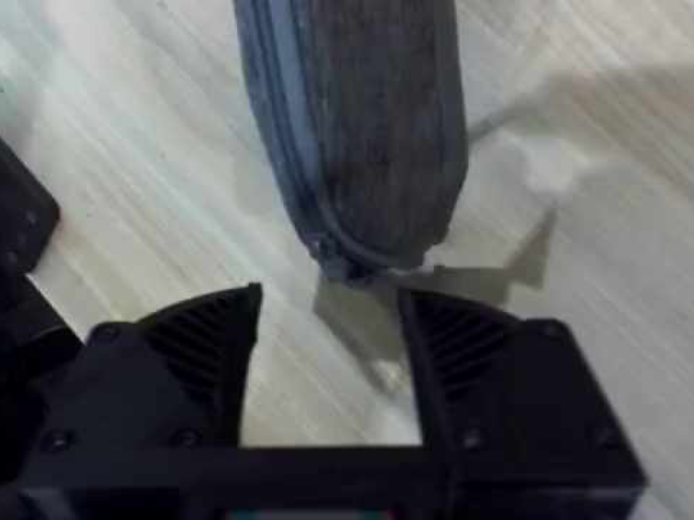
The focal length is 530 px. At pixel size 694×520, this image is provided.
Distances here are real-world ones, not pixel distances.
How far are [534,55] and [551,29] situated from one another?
0.034 feet

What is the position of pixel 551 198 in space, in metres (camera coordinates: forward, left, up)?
(0.217, -0.082, 0.025)

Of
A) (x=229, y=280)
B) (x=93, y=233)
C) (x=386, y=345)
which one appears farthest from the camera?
(x=93, y=233)

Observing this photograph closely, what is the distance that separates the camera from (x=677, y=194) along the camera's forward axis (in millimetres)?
200

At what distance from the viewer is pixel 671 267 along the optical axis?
0.21 metres

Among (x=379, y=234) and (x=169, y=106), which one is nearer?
(x=379, y=234)

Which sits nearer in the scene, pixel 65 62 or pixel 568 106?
pixel 568 106

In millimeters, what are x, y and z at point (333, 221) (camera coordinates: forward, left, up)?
(167, 4, 12)

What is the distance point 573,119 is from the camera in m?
0.21

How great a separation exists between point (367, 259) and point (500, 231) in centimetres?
7.6

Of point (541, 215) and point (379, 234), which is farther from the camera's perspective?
point (541, 215)

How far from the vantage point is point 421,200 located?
0.707 ft

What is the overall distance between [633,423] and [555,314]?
2.20 inches

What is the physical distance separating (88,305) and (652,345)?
32.3 cm

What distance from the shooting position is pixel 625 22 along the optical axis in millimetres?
191

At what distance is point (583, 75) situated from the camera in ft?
0.66

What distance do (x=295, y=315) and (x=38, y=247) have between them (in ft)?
0.63

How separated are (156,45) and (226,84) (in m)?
0.05

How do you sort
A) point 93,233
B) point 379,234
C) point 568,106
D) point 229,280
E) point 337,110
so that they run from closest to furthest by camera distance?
point 337,110 → point 379,234 → point 568,106 → point 229,280 → point 93,233

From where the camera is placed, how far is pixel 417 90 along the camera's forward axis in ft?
0.67

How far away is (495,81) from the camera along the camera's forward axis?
0.21 meters

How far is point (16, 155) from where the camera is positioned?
1.106 feet

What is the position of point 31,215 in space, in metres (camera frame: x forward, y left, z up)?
(0.333, 0.204, 0.029)
